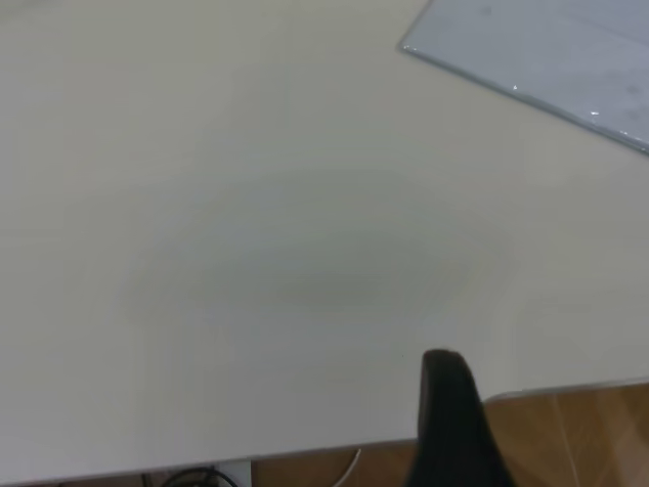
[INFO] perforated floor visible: N
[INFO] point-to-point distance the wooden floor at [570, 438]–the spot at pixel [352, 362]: 102.5 cm
